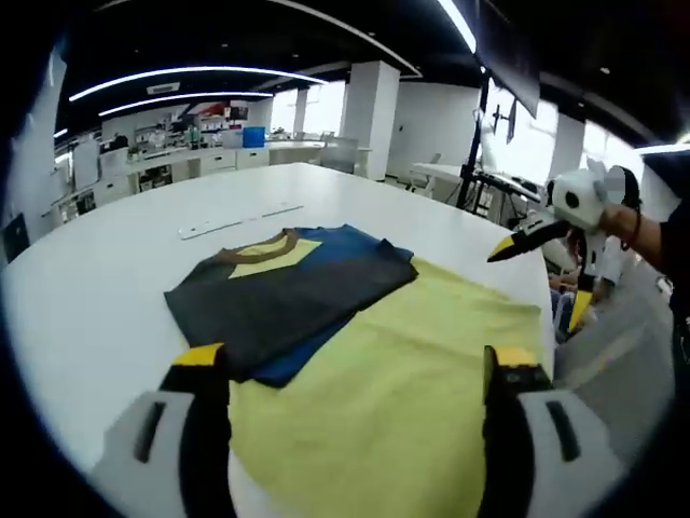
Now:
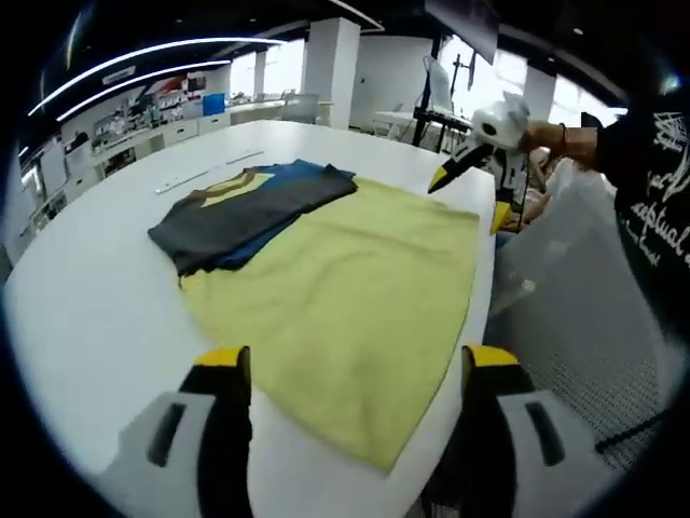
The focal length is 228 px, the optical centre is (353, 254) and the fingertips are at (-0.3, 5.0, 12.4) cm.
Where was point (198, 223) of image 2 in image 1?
[228, 303]
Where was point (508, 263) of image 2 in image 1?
[568, 369]
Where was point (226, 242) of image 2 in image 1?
[264, 343]
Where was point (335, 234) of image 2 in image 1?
[397, 346]
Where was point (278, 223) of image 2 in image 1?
[329, 325]
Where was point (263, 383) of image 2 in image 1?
out of view
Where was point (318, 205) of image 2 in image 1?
[375, 300]
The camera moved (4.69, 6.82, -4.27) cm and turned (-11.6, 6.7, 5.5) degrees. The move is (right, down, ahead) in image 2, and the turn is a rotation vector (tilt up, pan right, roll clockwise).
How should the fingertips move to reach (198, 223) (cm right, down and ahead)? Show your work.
In image 1: (228, 303)
Lens distortion: too large to triangulate
Depth by eye ≈ 25.4 cm
Right of the camera ≈ -21.0 cm
Down from the camera ≈ -4.2 cm
From the fingertips = (right, down, depth) - fingertips = (-21.0, -4.2, 25.4) - (-0.3, 5.0, 12.4) = (-20.7, -9.2, 13.0) cm
Between the fingers? no
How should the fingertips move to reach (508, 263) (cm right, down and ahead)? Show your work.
In image 1: (568, 369)
Lens distortion: too large to triangulate
Depth by eye ≈ 25.5 cm
Right of the camera ≈ 20.8 cm
Down from the camera ≈ 1.2 cm
From the fingertips = (right, down, depth) - fingertips = (20.8, 1.2, 25.5) - (-0.3, 5.0, 12.4) = (21.1, -3.8, 13.1) cm
Between the fingers? no
